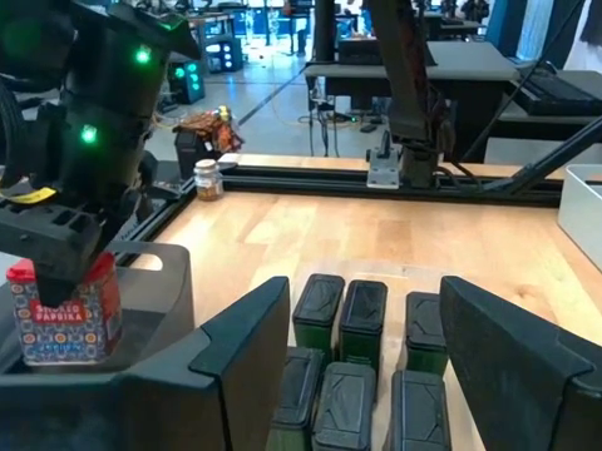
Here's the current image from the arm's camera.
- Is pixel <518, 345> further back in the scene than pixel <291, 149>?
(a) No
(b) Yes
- a
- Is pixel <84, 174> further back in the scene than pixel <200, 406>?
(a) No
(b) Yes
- b
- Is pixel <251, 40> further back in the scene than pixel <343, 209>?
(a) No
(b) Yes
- b
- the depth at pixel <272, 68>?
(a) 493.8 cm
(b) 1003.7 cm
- a
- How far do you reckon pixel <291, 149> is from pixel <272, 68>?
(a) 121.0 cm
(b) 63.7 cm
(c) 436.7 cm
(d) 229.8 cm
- d
